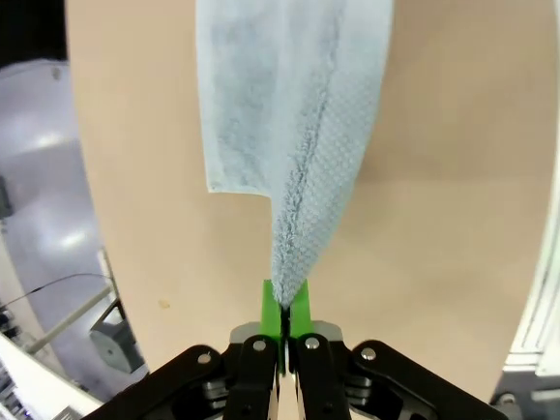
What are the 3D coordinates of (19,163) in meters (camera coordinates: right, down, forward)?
(-1.829, -0.327, 1.973)

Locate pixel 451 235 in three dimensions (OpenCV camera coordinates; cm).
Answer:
(17.3, 2.6, 32.5)

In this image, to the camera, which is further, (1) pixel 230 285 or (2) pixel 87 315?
(2) pixel 87 315

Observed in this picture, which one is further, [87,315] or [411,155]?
[87,315]

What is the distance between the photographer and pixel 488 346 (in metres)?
0.351

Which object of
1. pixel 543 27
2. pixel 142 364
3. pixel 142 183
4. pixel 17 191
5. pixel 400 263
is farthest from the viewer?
pixel 17 191

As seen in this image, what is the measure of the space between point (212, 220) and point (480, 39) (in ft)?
1.147

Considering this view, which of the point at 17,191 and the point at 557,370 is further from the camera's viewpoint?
the point at 17,191

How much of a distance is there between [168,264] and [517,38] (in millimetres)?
496

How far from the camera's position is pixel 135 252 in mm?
491

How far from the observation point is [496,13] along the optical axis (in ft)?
0.768

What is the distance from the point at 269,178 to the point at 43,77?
200.3 cm

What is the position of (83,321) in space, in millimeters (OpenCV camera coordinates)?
(-1533, 869, 2348)

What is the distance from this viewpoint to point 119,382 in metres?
2.534

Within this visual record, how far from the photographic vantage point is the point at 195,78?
1.175 feet

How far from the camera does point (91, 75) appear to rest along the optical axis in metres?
0.407

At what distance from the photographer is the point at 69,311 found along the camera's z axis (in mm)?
2391

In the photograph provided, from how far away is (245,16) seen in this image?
0.309m

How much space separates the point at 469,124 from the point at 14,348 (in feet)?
5.176

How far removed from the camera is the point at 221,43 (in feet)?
1.069

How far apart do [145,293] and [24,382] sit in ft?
4.428

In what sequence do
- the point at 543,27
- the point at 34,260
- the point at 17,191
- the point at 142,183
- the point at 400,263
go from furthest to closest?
the point at 34,260, the point at 17,191, the point at 142,183, the point at 400,263, the point at 543,27

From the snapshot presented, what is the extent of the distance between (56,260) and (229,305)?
2.333 meters
